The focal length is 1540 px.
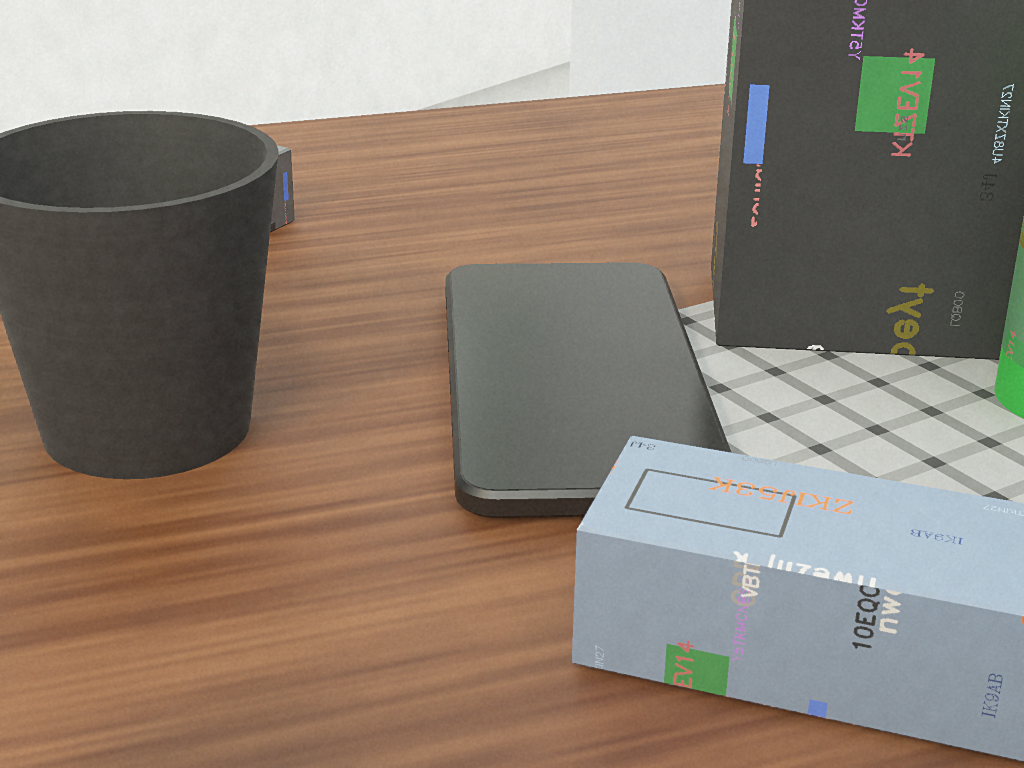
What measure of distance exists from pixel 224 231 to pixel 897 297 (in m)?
0.21

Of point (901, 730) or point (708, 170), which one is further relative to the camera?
point (708, 170)

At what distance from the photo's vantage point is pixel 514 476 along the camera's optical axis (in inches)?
15.61

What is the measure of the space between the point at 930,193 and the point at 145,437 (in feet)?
0.78

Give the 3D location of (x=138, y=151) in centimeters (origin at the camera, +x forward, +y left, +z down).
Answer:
(43.7, 10.6, -6.6)

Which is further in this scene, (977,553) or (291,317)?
(291,317)

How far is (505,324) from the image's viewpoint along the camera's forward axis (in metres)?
0.48

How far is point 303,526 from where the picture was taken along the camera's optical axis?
0.39 m

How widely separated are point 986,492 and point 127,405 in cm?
22.6

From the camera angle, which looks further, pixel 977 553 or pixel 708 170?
pixel 708 170

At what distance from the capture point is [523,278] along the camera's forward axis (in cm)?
51.3

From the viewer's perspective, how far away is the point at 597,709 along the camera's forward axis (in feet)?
1.08

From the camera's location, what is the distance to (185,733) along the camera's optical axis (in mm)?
319

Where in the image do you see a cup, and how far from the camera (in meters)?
[136,284], 0.377 meters

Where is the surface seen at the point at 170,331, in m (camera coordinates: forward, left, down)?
(0.388, 0.086, -0.013)

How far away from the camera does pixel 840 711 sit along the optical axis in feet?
1.05

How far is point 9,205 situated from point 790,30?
0.722ft

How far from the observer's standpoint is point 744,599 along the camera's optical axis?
0.32 m
